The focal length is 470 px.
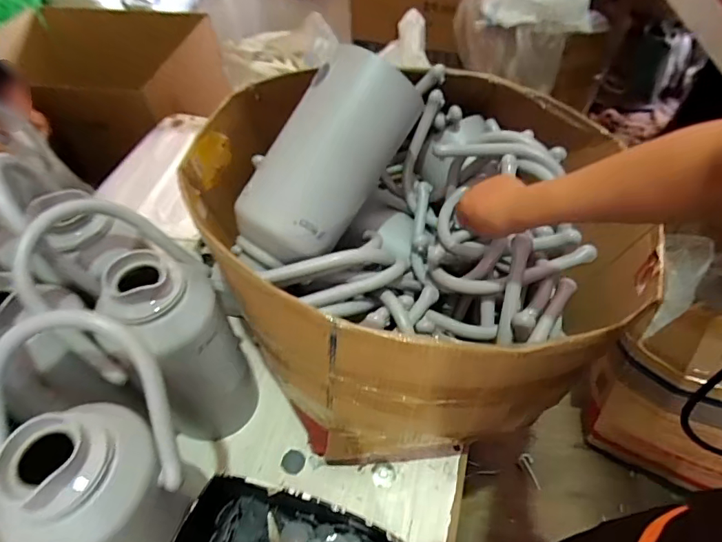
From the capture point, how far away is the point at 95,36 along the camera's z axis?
178.4cm

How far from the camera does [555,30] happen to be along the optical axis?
83.56 inches

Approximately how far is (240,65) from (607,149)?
1.155 meters

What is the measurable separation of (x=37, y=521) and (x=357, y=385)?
1.140 ft

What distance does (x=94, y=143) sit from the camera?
1556 mm

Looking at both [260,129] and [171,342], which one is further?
[260,129]

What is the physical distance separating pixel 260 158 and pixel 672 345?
1.007 m

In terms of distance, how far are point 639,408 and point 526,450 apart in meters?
0.329

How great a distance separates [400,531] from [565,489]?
833mm

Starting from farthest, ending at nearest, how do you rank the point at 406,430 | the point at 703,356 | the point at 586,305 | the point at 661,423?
1. the point at 661,423
2. the point at 703,356
3. the point at 586,305
4. the point at 406,430

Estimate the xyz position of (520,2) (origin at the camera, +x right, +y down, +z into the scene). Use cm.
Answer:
(68.6, -115.5, 202.0)

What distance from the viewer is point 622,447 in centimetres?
128.2

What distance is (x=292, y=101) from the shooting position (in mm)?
847

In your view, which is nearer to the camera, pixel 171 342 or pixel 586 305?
pixel 171 342

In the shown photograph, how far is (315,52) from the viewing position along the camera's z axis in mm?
1537

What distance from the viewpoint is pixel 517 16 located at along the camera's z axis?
2059 millimetres

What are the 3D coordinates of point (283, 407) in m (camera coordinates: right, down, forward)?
(-0.140, 0.245, 0.845)

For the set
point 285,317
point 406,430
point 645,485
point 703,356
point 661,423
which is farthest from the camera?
point 645,485

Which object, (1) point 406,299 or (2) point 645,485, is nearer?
(1) point 406,299

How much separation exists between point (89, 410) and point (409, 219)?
0.598m

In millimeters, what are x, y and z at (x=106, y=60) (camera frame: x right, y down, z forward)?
(-1019, -843, 1879)

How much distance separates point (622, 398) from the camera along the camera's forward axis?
1.215 metres

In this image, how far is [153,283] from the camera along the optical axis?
580mm
